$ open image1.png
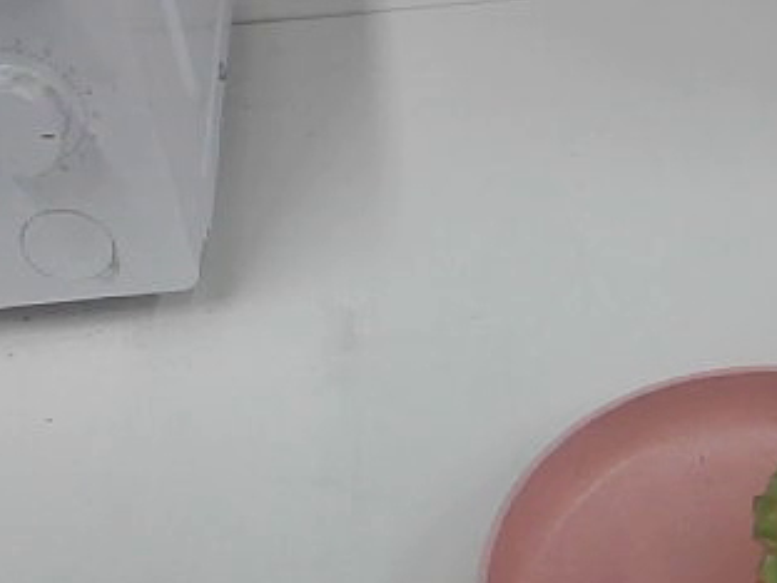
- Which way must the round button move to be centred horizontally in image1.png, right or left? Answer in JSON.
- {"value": "right"}
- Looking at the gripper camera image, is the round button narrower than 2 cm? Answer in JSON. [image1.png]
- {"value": false}
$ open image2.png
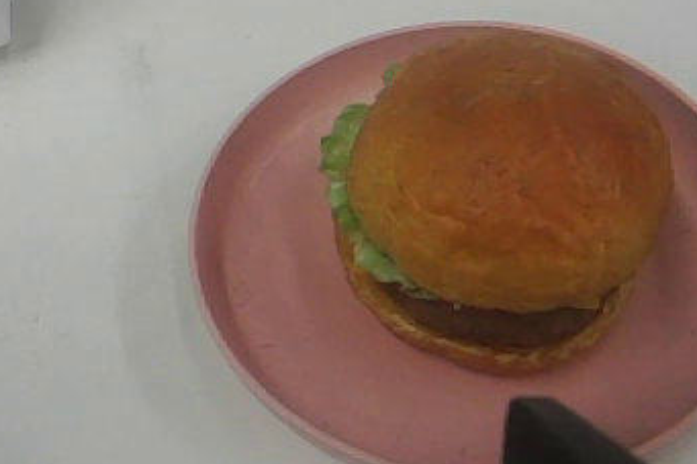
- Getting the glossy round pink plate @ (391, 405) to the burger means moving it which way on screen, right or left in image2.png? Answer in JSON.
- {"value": "right"}
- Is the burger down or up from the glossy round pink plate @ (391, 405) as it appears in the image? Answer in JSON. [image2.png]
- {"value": "up"}
